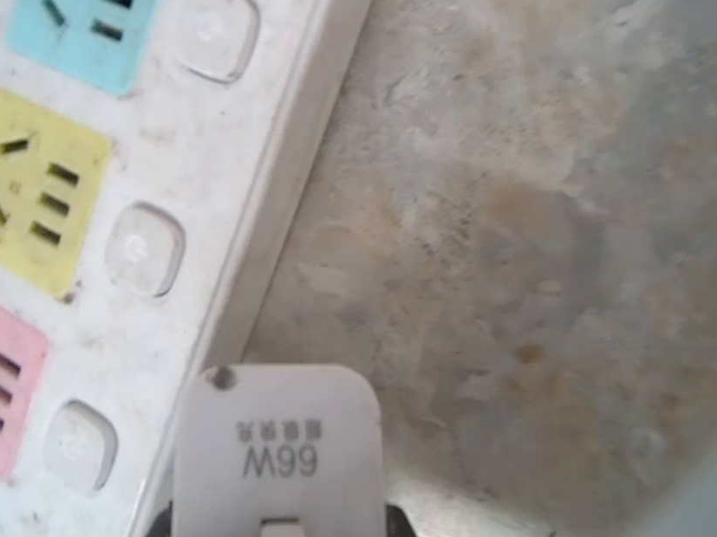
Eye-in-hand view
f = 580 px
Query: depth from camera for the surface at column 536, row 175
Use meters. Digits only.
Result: 0.126
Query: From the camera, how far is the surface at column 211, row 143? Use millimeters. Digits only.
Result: 107
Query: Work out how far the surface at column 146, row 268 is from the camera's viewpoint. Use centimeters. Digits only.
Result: 11.2
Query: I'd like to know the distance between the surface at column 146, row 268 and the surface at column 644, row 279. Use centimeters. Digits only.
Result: 9.9
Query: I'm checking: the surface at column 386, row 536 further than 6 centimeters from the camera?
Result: Yes.
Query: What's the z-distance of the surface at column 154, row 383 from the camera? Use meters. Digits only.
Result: 0.115
